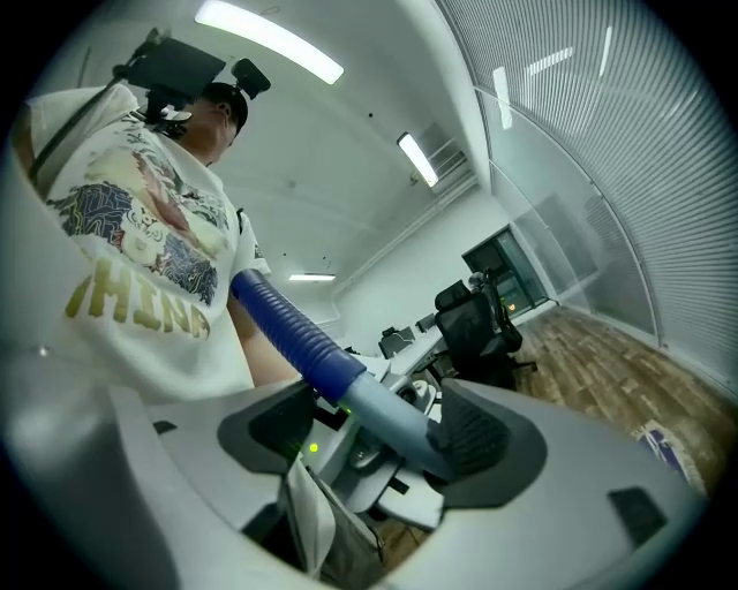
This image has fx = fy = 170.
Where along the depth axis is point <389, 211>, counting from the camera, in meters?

3.97 m

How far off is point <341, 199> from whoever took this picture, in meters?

3.17 m

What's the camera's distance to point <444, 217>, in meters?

3.68 m

